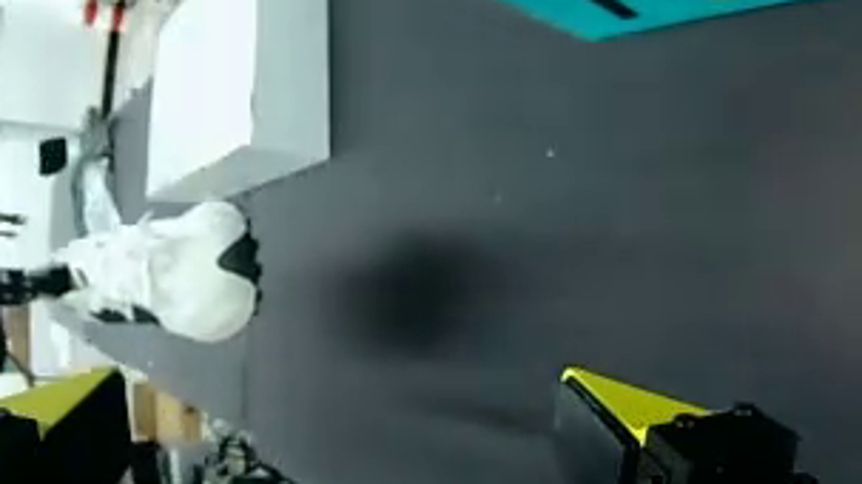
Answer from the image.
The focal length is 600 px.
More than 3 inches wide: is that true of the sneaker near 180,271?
yes
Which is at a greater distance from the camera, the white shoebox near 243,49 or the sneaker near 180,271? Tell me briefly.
The farther one is the white shoebox.
